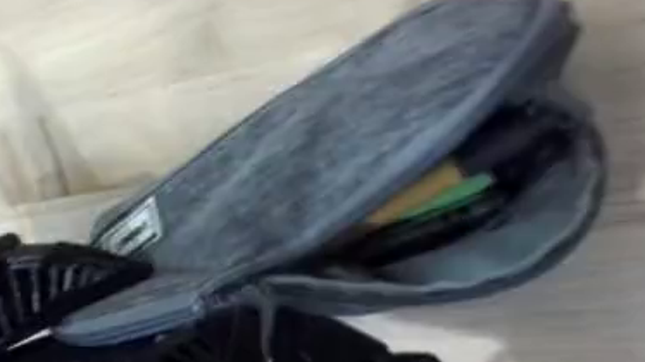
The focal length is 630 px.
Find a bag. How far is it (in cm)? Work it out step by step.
Pixel: (249, 212)
Edge pixels: (146, 189), (594, 128)
Size in pixels = √((594 - 146)² + (189 - 128)²) = 452 px
Physical size ≈ 17.6 cm
Depth = focal length · physical size / size in pixels = 630 · 17.6 / 452 = 24.5 cm
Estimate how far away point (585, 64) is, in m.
0.236
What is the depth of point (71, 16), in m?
0.317
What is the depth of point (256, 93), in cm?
29.2
